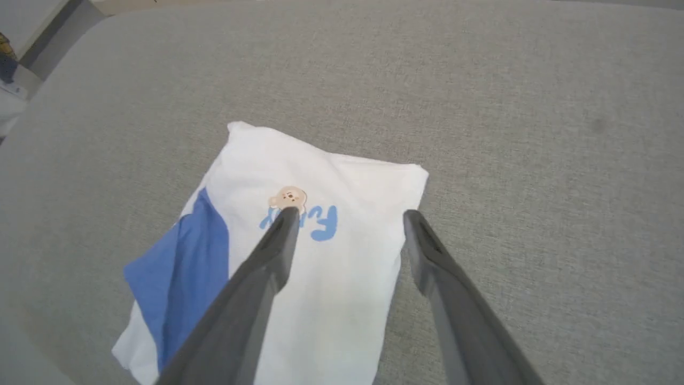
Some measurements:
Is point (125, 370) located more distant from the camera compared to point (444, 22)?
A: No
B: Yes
A
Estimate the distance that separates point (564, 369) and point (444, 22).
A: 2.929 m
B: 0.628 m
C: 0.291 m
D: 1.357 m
C
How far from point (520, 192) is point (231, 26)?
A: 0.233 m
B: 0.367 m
B
